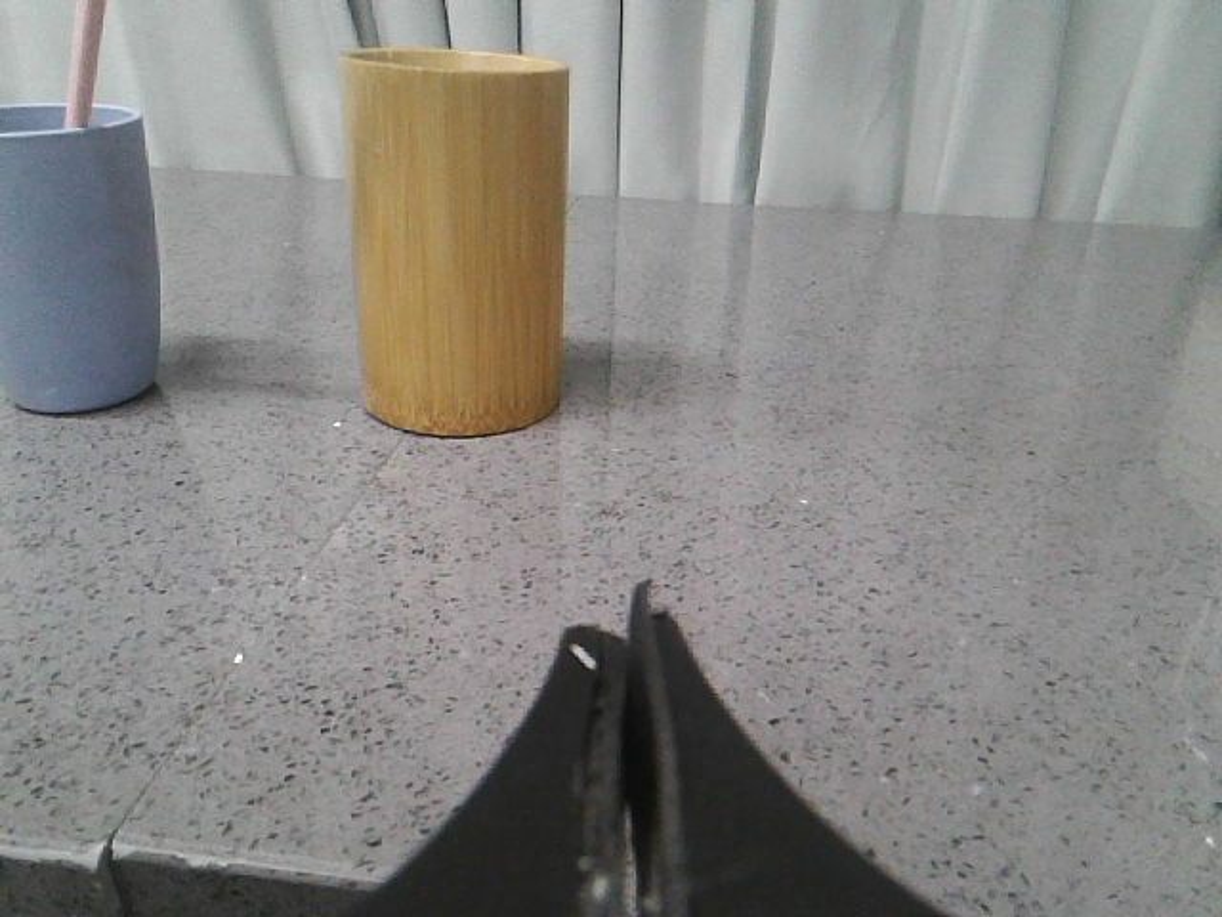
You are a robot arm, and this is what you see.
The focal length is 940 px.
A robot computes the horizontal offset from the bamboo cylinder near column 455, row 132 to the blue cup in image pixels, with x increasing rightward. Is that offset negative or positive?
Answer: negative
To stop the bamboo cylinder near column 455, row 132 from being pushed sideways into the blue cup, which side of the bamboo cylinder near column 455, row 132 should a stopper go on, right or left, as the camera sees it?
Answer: left
